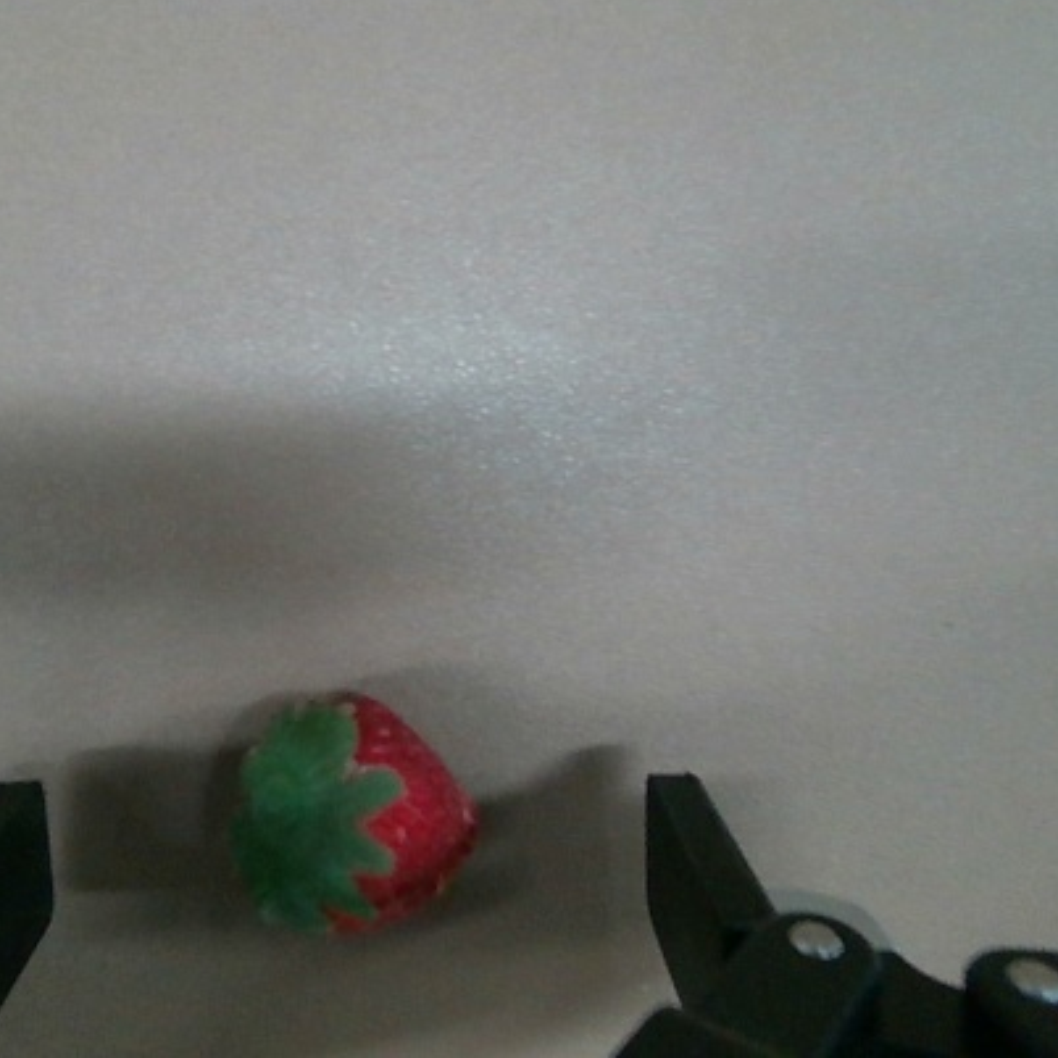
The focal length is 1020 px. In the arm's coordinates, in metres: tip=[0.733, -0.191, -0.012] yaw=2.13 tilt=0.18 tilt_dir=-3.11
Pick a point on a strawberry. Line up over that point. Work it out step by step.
Strawberry: at (353, 822)
Going straight down, the gripper lands at: (350, 801)
Error right in the picture ~ 0.000 m
Error up in the picture ~ 0.006 m, ignoring height (the point only appears below the landing spot because of the viewpoint)
Picture right, in the arm's axes = (cos(yaw), sin(yaw)) = (cos(2.13), sin(2.13)) = (-0.531, 0.848)
Picture up, in the arm's axes = (-sin(yaw), cos(yaw)) = (-0.848, -0.531)
Move = error right * picture right + error up * picture up = 0.000 * (-0.531, 0.848) + 0.006 * (-0.848, -0.531) = (-0.005, -0.003) m
Goal = tip + move = (0.733, -0.191) + (-0.005, -0.003) = (0.728, -0.194) m
Distance to move = sqrt((-0.005)**2 + (-0.003)**2) = 0.006 m
Lined up already (within 0.02 m)? 0.006 < 0.02, so yes
